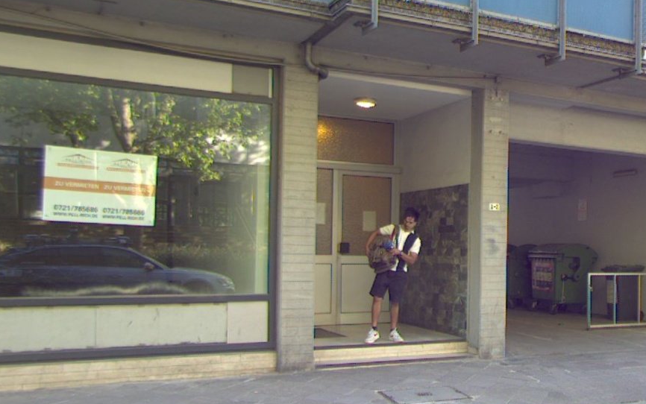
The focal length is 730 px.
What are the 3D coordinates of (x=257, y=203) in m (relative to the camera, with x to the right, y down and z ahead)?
(-0.74, 0.03, 9.08)

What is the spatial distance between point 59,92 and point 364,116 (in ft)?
14.8

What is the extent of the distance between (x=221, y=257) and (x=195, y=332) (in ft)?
8.51

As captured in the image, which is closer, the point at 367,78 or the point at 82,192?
the point at 82,192

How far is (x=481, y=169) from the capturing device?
9273 millimetres

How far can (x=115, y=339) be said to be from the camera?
7953 millimetres

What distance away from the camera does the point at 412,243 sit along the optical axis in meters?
9.25

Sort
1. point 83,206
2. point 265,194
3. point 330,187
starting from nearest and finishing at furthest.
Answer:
point 83,206
point 265,194
point 330,187

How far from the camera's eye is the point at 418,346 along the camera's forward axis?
922cm

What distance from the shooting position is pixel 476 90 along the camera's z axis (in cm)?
933

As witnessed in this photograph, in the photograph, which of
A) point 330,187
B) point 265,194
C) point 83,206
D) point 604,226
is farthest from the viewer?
point 604,226

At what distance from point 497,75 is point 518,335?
11.8 feet

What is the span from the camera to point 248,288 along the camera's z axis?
8.54 meters

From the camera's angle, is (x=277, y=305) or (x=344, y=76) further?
(x=344, y=76)

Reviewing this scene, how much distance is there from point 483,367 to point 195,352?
10.6ft

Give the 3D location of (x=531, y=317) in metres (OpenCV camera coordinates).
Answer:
(3.77, 2.01, 12.87)

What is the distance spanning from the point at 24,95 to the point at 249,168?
8.30 ft

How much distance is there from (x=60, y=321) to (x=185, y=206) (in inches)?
253

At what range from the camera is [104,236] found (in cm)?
2147

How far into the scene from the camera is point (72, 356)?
7.76 m

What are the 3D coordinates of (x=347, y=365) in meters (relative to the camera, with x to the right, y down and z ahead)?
(0.28, 1.81, 8.51)

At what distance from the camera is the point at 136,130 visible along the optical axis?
461 inches
